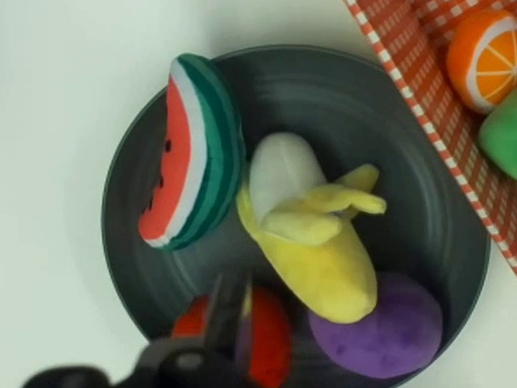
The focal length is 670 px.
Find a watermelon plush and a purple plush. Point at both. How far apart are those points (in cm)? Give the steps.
Watermelon plush: pixel (208, 153), depth ≈ 37.7 cm
Purple plush: pixel (386, 335), depth ≈ 40.9 cm
Difference in the image plane ≈ 15.1 cm
Depth difference = 40.9 - 37.7 = 3.2 cm
Straight-line distance = √(difference in the image plane² + depth difference²) = √(15.1² + 3.2²) = 15.4 cm
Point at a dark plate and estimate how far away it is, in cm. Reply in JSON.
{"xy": [426, 188], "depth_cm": 43.4}
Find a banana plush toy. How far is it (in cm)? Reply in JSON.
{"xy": [313, 244], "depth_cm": 36.0}
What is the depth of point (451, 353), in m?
0.487
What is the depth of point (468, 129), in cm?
37.6
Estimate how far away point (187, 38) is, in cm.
44.0
